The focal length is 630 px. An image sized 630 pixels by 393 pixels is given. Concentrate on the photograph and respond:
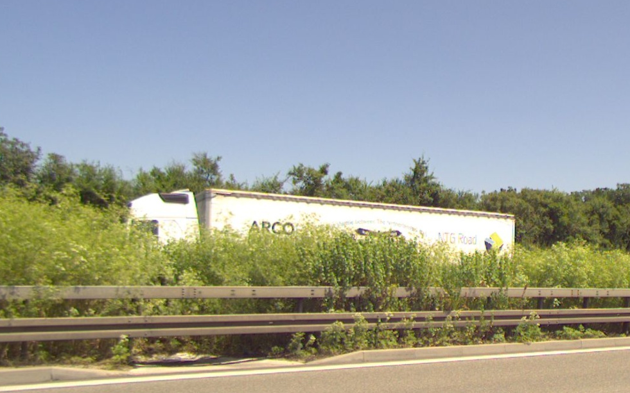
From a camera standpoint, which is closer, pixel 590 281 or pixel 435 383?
pixel 435 383

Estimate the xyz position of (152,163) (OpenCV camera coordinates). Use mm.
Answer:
(-8587, -1606, 36884)

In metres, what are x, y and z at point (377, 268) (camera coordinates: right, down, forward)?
(1.11, 1.22, 11.21)

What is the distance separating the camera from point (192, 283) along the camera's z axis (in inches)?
403

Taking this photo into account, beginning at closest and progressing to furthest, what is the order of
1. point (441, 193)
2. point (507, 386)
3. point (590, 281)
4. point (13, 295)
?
point (507, 386), point (13, 295), point (590, 281), point (441, 193)

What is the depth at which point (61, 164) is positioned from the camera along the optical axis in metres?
35.3

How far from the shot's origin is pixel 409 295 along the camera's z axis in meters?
11.6

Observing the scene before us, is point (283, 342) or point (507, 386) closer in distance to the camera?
point (507, 386)

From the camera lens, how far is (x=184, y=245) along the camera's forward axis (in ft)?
37.2

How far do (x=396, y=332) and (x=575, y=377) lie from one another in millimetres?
4153

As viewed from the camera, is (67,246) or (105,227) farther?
(105,227)

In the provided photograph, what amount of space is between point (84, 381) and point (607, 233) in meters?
47.7

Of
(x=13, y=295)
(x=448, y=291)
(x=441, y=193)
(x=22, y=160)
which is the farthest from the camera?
(x=441, y=193)

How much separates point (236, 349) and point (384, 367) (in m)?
2.90

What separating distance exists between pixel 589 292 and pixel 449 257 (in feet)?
12.7

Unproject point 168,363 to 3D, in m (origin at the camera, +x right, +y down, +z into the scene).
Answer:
(-2.17, 2.43, 9.86)

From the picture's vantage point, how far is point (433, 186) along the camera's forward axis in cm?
4145

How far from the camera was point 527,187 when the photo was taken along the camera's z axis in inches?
1799

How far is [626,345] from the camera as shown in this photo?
11698 millimetres

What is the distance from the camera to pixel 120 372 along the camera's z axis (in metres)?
9.13

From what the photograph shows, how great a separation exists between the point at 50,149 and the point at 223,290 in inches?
1073

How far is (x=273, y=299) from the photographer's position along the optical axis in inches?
438

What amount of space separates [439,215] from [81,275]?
62.2 ft
